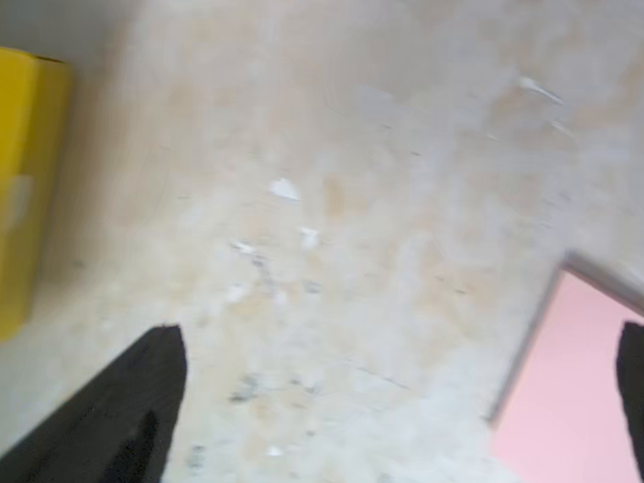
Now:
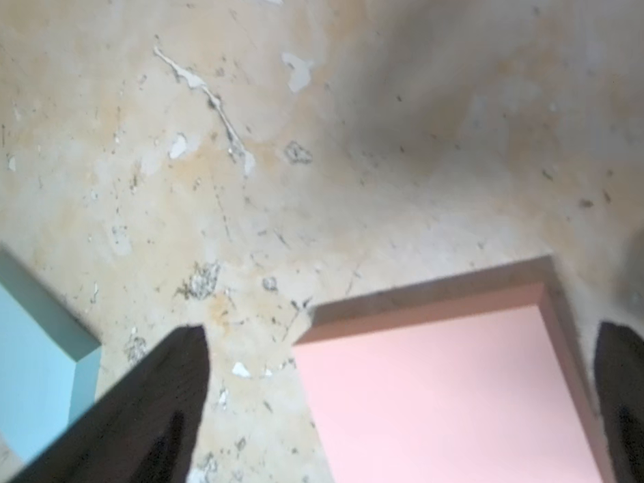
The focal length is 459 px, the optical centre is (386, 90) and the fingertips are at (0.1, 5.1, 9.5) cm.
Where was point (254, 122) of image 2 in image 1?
[283, 270]
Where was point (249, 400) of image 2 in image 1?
[279, 474]
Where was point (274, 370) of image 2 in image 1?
[298, 444]
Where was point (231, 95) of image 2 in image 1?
[269, 256]
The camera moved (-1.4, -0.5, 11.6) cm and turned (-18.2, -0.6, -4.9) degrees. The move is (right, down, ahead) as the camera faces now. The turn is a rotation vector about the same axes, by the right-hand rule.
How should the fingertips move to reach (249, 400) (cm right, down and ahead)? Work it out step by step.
Match in image 1: (279, 474)
Lens distortion: small
Corrected for the turn = (279, 474) rotated by (18.2, 0.6, 4.9) degrees = (281, 265)
Disparity in y = 265 - 400 = -135 px
Pixels from centre = 265 - 90 = 175 px
Depth = (focal length · move down - pixels from centre · move ahead) / disparity = (459 · (-0.5) - 175 · 11.6) / (-135) = (-229.5 - 2030) / (-135) = -2259.5 / (-135) = 16.7 cm
Right of the camera ≈ -5.0 cm
Down from the camera ≈ 10.6 cm
Offset = (right, down, depth) - fingertips = (-5.0, 10.6, 16.7) - (0.1, 5.1, 9.5) = (-5.1, 5.5, 7.2) cm
Between the fingers? no
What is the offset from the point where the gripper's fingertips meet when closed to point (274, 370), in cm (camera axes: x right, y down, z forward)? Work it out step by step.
Match in image 1: (298, 444)
Lens distortion: small, but non-square pixels can throw off triangulation
Depth ≈ 15.2 cm
Right of the camera ≈ -3.7 cm
Down from the camera ≈ 8.7 cm
Offset = (right, down, depth) - fingertips = (-3.7, 8.7, 15.2) - (0.1, 5.1, 9.5) = (-3.8, 3.6, 5.7) cm
Between the fingers? no
